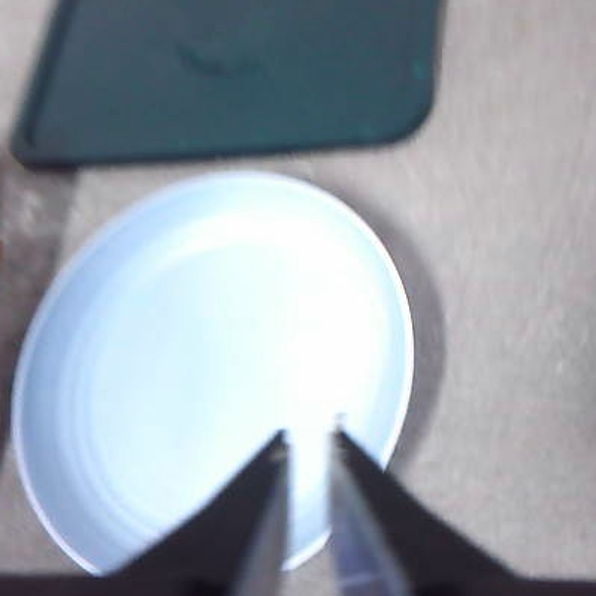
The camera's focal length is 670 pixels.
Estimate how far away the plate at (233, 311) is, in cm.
33.0
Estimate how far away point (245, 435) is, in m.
0.319
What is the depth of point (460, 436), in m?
0.287
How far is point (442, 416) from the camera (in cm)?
29.3
